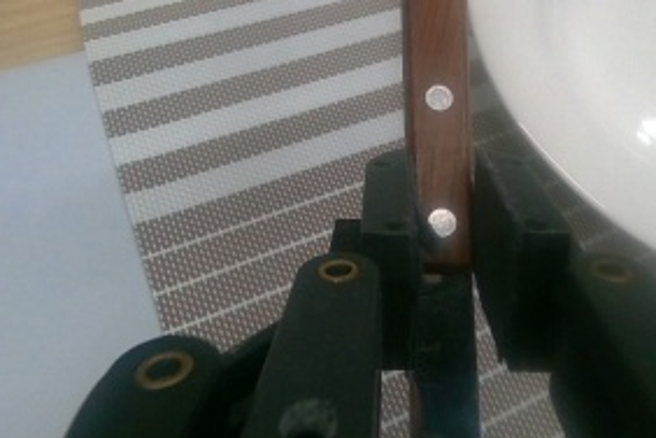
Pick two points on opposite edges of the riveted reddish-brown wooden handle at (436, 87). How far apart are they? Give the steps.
Actual size ≈ 1.3 cm
Endpoints: (406, 89), (469, 86)
Apparent size = √((469 − 406)² + (89 − 86)²) = 63 px
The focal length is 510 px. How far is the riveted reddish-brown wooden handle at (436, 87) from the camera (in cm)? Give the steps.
Distance = focal length × actual size / apparent size = 510 × 1.3 / 63 = 10.5 cm
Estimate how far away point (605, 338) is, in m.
0.062
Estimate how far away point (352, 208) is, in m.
0.180
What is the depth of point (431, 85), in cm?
10.1
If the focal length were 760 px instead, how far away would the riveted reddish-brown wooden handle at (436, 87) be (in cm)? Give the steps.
Distance = focal length × actual size / apparent size = 760 × 1.3 / 63 = 15.7 cm
